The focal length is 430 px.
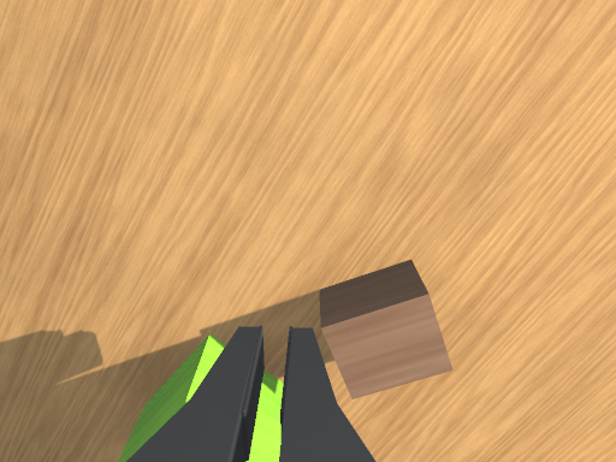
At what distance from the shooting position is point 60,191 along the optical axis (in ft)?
0.460

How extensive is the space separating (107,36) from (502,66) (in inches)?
4.53

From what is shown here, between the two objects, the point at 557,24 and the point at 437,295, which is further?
the point at 437,295

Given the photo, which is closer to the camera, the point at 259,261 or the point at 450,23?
the point at 450,23

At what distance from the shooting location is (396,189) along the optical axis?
0.140 meters

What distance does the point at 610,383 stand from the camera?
169 mm

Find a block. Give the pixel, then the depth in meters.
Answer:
(383, 330), 0.132 meters

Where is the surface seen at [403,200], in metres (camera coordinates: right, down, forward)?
(0.032, -0.010, 0.141)

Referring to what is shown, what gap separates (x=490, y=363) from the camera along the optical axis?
166 millimetres

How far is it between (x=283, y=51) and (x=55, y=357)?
0.142 metres

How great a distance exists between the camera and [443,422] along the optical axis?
17.7 centimetres

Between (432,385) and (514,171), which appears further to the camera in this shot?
(432,385)

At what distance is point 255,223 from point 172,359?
66 mm

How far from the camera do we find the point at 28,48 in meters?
0.124

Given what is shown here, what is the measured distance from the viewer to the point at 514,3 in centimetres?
11.9

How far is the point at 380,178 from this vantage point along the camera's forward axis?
138 millimetres

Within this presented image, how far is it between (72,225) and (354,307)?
9.8 centimetres

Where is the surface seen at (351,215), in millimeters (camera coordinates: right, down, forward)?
(15, -5, 143)
